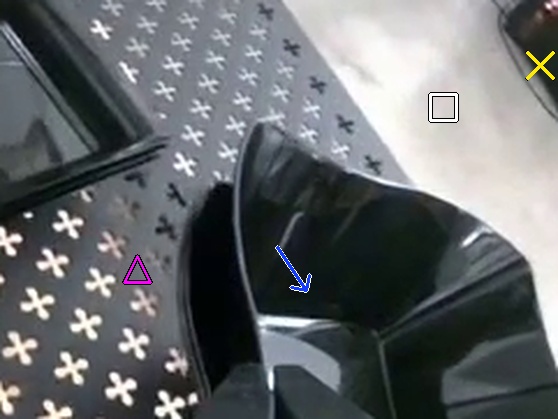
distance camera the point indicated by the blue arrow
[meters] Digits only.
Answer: 0.17
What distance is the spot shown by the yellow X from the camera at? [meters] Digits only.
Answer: 2.59
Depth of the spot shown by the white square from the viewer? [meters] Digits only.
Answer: 2.19
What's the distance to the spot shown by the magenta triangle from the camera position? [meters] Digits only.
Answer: 0.17
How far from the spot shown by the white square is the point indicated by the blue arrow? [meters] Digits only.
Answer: 2.08
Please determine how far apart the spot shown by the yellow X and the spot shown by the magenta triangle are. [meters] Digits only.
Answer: 2.61
